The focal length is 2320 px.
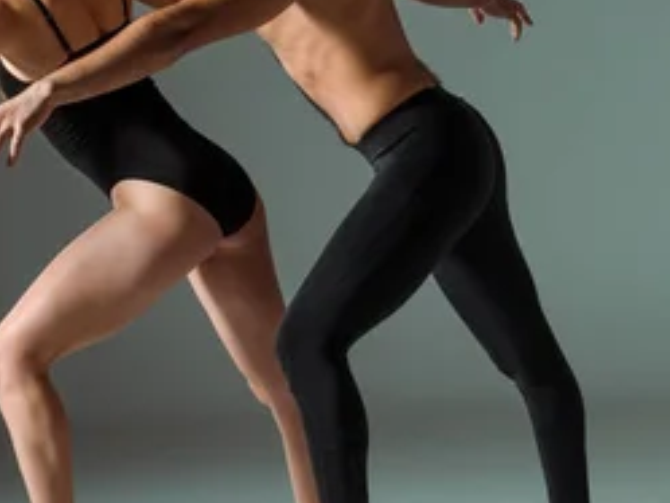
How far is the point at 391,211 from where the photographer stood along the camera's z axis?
4.05 metres

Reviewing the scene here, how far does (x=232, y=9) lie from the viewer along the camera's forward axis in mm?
3824

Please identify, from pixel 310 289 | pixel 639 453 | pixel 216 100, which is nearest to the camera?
pixel 310 289

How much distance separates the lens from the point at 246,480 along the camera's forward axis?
578 cm

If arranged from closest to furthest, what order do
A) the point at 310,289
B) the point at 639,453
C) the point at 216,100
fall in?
the point at 310,289 → the point at 639,453 → the point at 216,100

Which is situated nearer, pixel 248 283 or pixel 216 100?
pixel 248 283

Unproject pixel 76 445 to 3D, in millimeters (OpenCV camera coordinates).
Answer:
(-710, 532, 6418)

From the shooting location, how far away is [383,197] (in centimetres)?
407

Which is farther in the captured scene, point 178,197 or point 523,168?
point 523,168

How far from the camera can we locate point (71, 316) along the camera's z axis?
13.3 feet

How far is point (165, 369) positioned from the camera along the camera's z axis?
281 inches

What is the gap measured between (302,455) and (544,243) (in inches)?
117

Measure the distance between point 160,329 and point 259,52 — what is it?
922 mm

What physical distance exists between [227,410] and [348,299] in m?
2.92

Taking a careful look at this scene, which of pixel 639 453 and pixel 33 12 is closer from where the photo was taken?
pixel 33 12

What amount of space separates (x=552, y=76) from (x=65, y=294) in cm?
352

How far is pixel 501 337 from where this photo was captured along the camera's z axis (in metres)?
4.39

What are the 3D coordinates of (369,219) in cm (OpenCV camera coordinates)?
(6, -6, 406)

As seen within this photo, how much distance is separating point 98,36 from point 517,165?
332 cm

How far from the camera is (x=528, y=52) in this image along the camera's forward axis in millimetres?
7317

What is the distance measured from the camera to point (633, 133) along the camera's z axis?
24.0ft

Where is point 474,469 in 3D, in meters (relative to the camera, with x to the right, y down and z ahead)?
(0.35, 0.54, 5.77)

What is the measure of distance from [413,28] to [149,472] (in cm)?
199
